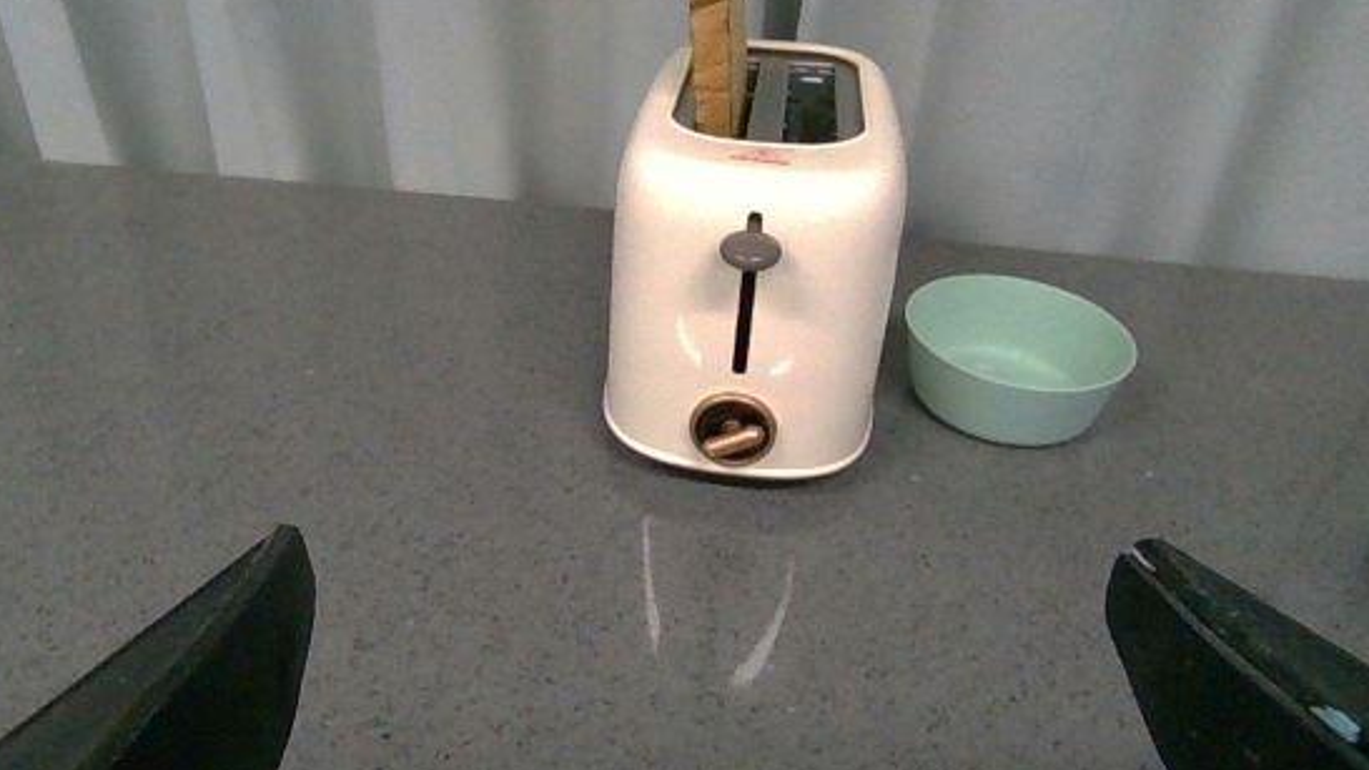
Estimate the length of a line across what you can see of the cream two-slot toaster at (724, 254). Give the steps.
Real size ≈ 12.1 cm
Opposite edges: (616, 241), (894, 275)
Apparent size = sqrt((894 - 616)^2 + (275 - 241)^2) = 280 px
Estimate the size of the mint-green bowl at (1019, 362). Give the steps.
Real size ≈ 11.2 cm
Opposite edges: (909, 350), (1128, 372)
Apparent size = sqrt((1128 - 909)^2 + (372 - 350)^2) = 220 px
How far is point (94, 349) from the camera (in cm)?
58.9
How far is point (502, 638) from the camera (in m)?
0.403
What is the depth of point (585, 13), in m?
0.705
